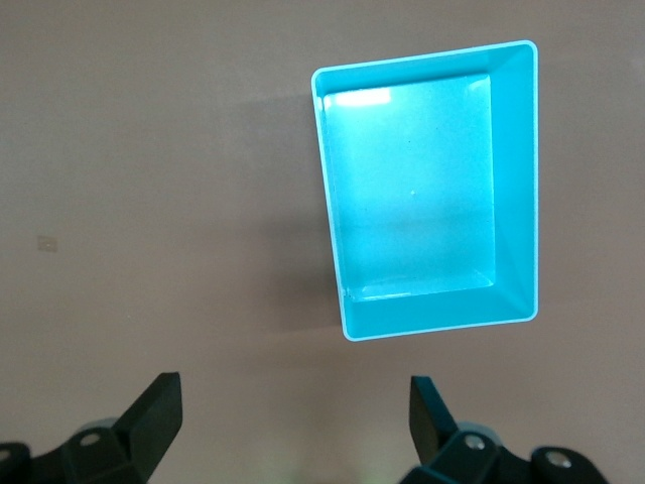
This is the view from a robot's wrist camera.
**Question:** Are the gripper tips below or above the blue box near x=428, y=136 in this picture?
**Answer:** below

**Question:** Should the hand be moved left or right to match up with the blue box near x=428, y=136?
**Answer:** right

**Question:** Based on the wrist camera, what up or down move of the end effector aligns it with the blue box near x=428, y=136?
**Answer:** 0.160 meters up

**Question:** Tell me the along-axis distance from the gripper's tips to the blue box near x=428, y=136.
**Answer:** 0.374 meters

